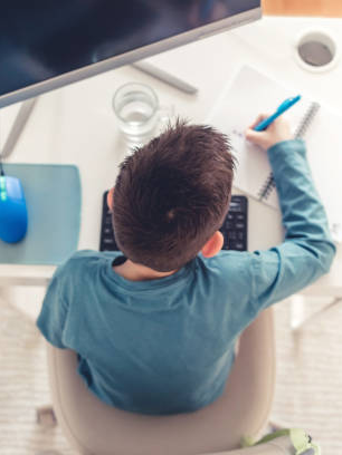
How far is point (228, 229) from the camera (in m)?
0.89
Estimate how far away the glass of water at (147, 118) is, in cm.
92.3
